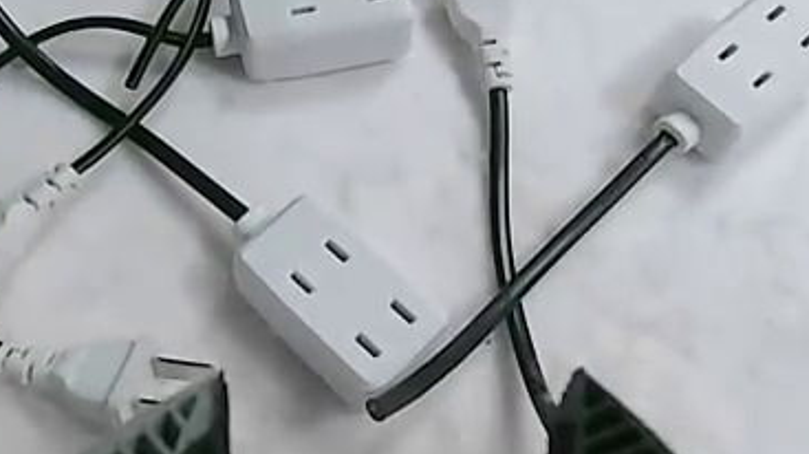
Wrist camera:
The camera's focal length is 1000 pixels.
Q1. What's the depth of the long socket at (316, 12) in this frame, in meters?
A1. 0.246 meters.

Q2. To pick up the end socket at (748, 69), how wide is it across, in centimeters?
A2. The end socket at (748, 69): about 2.5 centimeters.

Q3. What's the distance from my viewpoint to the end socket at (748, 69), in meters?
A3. Around 0.242 meters.

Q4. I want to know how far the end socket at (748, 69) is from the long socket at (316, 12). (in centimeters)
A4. They're about 10.5 centimeters apart.

